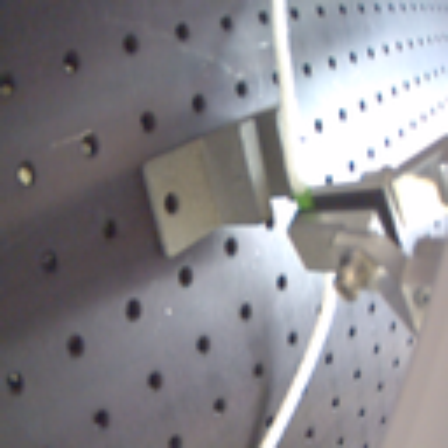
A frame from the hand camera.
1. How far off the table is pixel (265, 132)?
1.9 cm.
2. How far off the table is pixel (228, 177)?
1.6 cm.
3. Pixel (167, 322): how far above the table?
0.0 cm.
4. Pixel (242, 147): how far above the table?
2.7 cm.
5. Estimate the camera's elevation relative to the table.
13.1 cm.
